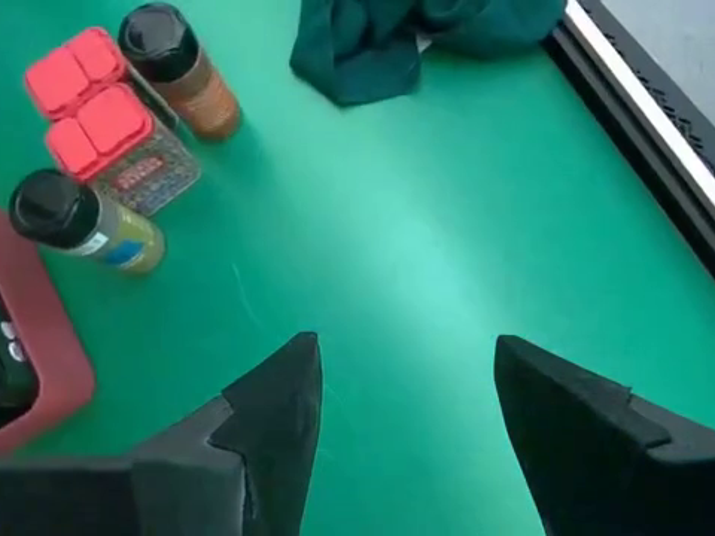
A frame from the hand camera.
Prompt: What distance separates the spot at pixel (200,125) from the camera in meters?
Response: 0.369 m

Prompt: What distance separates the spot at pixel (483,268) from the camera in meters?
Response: 0.352 m

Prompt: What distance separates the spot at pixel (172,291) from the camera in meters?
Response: 0.374 m

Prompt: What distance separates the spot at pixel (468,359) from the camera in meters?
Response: 0.339 m

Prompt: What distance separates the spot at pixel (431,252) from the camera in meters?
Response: 0.359 m

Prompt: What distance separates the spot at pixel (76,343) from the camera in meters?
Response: 0.367 m

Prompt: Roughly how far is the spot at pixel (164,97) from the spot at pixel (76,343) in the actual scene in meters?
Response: 0.195 m

